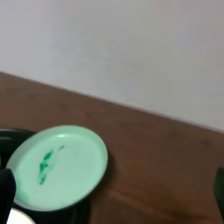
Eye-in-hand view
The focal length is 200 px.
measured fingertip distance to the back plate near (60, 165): 12 in
